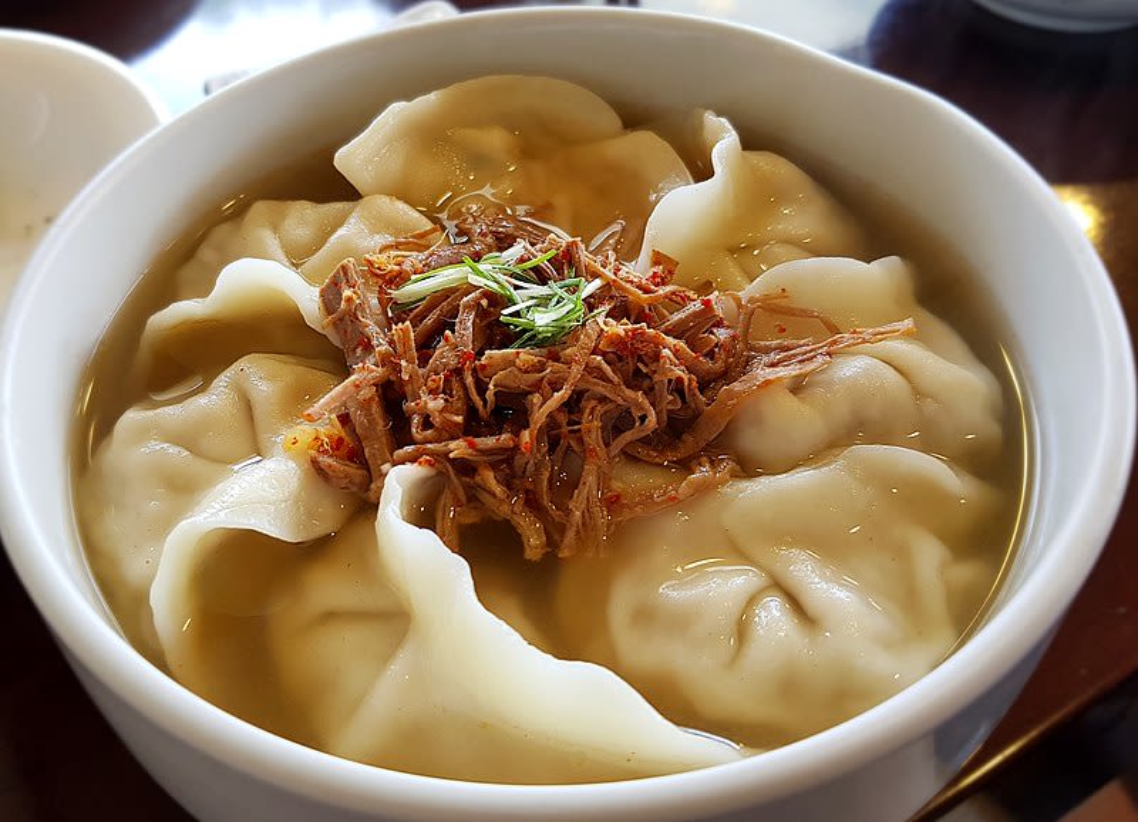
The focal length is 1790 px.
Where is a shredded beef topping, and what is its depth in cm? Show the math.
Position in the image: (546, 391)
Edge pixels: (307, 413), (913, 327)
Apparent span = sqrt((913 - 307)^2 + (413 - 327)^2) = 612 px
Actual span: about 9.7 cm
Distance = focal length * actual span / apparent span = 1790 * 9.7 / 612 = 28.4 cm
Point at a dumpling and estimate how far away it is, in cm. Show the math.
Position in the image: (394, 646)
Edge pixels: (164, 548), (736, 757)
Apparent span = sqrt((736 - 164)^2 + (757 - 548)^2) = 609 px
Actual span: about 9.2 cm
Distance = focal length * actual span / apparent span = 1790 * 9.2 / 609 = 27.0 cm
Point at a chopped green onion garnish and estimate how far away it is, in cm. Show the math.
Position in the image: (517, 292)
Edge pixels: (411, 278), (601, 312)
Apparent span = sqrt((601 - 411)^2 + (312 - 278)^2) = 193 px
Actual span: about 3.1 cm
Distance = focal length * actual span / apparent span = 1790 * 3.1 / 193 = 28.8 cm
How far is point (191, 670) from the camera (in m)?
0.272
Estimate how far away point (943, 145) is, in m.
0.305
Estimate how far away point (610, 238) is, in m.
0.324
